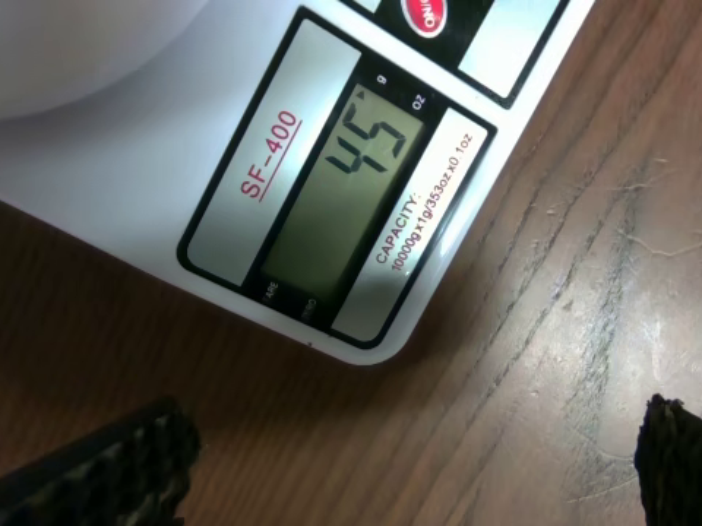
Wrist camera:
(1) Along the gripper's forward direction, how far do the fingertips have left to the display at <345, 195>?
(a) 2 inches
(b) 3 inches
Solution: (a) 2 inches
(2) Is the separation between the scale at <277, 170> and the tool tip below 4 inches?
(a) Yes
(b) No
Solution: (a) Yes
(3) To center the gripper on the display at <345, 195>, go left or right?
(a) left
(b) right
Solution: (a) left
